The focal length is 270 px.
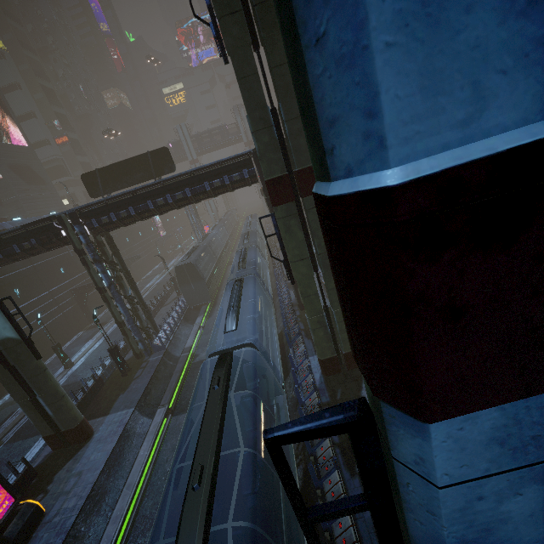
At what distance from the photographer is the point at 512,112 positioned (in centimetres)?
87

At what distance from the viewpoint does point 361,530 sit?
8.12 metres

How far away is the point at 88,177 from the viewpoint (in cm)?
2259

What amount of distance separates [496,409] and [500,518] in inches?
33.2

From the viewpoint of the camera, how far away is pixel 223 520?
21.9 feet

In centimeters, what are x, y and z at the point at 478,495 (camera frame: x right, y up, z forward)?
(113, -122, 148)

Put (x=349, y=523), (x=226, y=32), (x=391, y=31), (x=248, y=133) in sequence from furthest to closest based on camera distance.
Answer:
(x=248, y=133), (x=226, y=32), (x=349, y=523), (x=391, y=31)

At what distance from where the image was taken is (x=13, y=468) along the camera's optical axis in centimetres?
1373

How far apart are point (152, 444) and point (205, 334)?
37.5 feet

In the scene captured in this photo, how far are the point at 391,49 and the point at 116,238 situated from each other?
53509mm

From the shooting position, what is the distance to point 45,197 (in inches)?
1905

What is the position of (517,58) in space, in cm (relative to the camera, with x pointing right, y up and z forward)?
(74, 65, 83)

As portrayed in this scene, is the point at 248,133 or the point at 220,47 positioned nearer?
the point at 220,47

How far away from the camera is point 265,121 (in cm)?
1019

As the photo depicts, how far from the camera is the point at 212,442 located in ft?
20.9

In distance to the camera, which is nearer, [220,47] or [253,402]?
[253,402]

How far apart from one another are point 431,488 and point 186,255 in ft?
96.7

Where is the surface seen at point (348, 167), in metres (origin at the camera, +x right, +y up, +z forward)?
(0.29, 0.40, 1.04)

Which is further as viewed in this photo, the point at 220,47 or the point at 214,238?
the point at 214,238

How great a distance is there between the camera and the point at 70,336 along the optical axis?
3162 centimetres

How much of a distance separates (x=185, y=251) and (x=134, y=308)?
139 feet

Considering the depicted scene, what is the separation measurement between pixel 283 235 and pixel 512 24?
10971 mm

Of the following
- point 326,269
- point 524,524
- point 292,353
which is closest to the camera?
point 524,524
